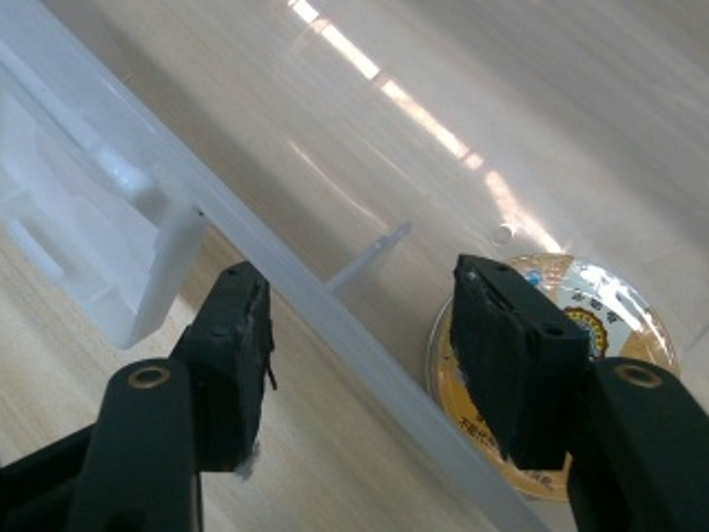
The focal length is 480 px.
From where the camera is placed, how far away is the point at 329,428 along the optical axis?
0.159 metres

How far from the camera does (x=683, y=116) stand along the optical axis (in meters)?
0.192

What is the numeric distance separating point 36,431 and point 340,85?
162 mm

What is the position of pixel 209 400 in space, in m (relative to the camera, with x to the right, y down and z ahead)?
(-0.022, 0.020, 0.071)

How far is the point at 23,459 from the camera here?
0.191ft

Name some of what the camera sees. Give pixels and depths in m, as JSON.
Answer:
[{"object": "round gold disc", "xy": [617, 322], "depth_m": 0.144}]

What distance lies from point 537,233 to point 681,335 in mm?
60

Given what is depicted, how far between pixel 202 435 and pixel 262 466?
9.4cm

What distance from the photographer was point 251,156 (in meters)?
0.175

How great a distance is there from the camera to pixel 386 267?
0.561 ft

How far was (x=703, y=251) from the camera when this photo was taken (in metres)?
0.181

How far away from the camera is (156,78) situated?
0.588ft

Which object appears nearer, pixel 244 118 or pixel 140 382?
pixel 140 382

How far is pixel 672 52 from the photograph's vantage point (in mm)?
197

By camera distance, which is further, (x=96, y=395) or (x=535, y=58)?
(x=535, y=58)

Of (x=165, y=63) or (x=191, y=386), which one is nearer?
(x=191, y=386)

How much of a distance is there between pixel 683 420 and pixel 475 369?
0.036 metres

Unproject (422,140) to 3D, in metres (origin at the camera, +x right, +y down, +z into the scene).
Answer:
(0.025, -0.047, 0.182)
